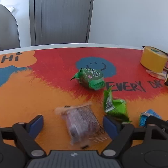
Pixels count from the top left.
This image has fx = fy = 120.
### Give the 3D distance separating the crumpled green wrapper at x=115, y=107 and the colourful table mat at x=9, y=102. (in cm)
Somewhere around 16.1 cm.

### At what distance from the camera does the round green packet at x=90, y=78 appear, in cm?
That's 19.1 cm.

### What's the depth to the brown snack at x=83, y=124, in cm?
13.3 cm or so.

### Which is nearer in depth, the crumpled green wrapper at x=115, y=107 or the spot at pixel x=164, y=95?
The closer one is the crumpled green wrapper at x=115, y=107.

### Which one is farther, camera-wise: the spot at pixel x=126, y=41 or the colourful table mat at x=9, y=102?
Farther: the spot at pixel x=126, y=41

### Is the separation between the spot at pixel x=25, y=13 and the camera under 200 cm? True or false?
True

